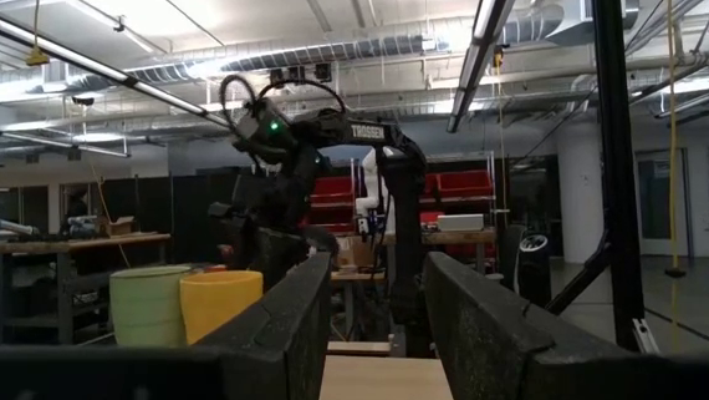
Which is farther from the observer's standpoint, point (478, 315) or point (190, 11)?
point (190, 11)

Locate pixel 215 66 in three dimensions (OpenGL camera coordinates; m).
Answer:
(-1.315, 1.261, -3.790)

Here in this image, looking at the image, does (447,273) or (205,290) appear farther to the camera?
(205,290)

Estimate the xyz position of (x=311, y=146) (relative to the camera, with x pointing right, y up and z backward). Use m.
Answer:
(-0.059, 0.074, -0.556)

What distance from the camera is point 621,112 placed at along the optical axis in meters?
0.696

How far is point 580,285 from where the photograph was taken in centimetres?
74.5

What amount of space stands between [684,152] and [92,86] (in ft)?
20.958

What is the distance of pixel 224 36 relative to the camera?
369.3 centimetres

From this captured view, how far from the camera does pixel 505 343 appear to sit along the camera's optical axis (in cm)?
6.6

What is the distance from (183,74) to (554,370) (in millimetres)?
4345

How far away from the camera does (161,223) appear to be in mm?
4205

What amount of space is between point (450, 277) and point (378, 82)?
4.752m

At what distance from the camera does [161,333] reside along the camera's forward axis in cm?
42.5

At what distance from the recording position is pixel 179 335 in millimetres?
435

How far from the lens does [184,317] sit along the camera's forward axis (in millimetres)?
420

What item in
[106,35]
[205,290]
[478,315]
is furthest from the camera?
[106,35]

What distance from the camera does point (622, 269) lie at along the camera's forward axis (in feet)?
2.296

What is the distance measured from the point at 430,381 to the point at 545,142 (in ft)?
16.508

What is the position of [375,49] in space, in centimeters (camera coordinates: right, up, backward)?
(18.2, 134.4, -360.3)

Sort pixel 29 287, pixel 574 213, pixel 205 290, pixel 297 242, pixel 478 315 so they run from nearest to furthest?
pixel 478 315
pixel 205 290
pixel 297 242
pixel 29 287
pixel 574 213

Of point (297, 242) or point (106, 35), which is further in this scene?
point (106, 35)

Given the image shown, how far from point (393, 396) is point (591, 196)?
16.682 ft

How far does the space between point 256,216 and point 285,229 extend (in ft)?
0.132
